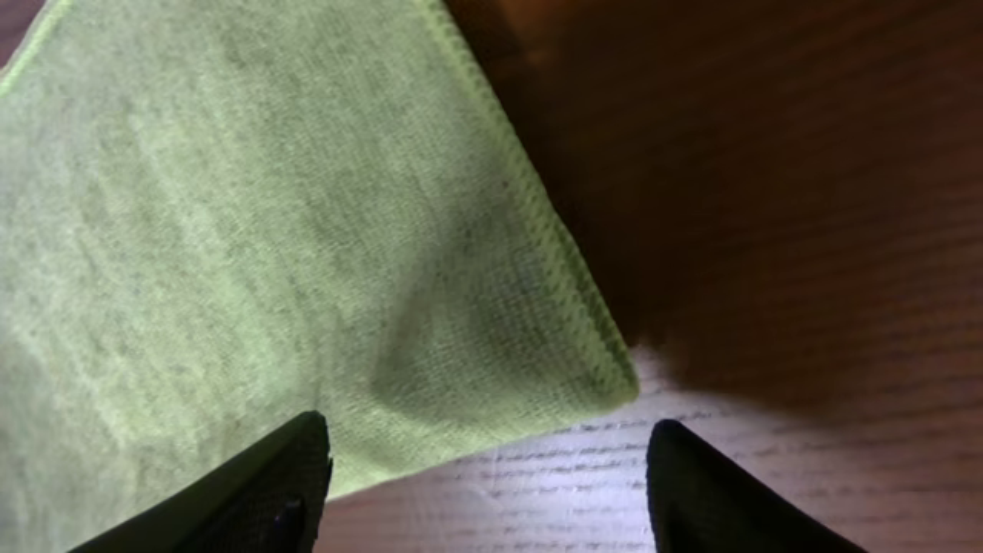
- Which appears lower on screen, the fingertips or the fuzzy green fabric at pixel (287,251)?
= the fingertips
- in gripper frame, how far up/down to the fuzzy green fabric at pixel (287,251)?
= up 2.3 cm
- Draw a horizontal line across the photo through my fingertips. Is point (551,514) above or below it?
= below
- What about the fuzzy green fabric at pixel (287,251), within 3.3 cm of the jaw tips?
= no
